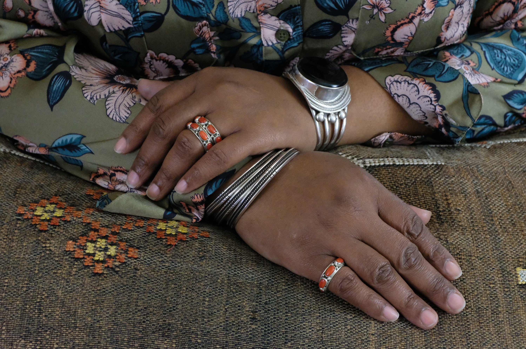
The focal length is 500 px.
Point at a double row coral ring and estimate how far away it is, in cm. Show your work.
Location: (204, 132)
Edges: (193, 120), (214, 144)
Apparent span = √((214 − 193)² + (144 − 120)²) = 32 px
True span ≈ 1.9 cm
Depth = focal length × true span / apparent span = 500 × 1.9 / 32 = 29.7 cm
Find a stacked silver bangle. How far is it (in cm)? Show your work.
Location: (248, 187)
Edges: (214, 219), (293, 148)
Apparent span = √((293 − 214)² + (219 − 148)²) = 106 px
True span ≈ 6.4 cm
Depth = focal length × true span / apparent span = 500 × 6.4 / 106 = 30.2 cm
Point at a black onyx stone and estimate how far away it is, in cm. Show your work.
Location: (322, 72)
Edges: (297, 62), (346, 81)
Apparent span = √((346 − 297)² + (81 − 62)²) = 53 px
True span ≈ 3.4 cm
Depth = focal length × true span / apparent span = 500 × 3.4 / 53 = 32.1 cm
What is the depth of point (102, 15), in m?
0.32
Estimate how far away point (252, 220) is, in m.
0.29
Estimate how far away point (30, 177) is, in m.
0.31
